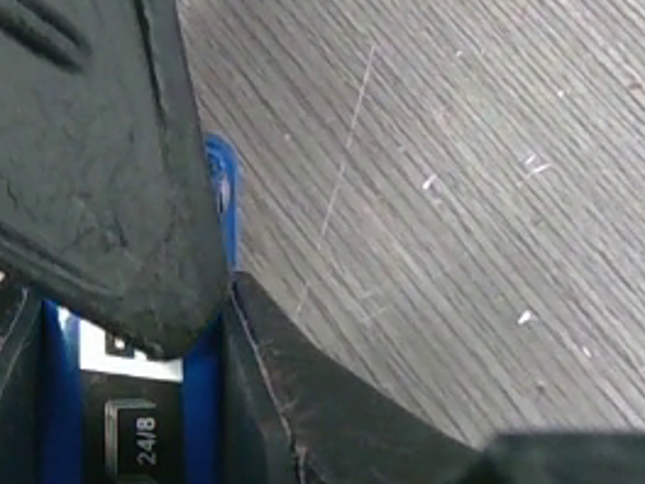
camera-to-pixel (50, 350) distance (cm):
11.6
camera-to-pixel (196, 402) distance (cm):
11.7
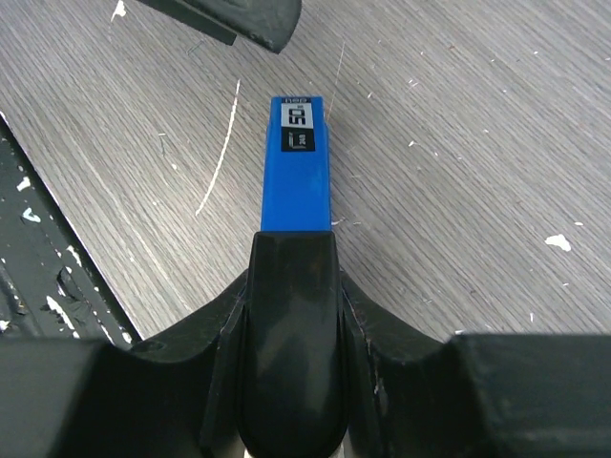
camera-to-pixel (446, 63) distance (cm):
19.5
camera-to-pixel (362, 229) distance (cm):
18.7
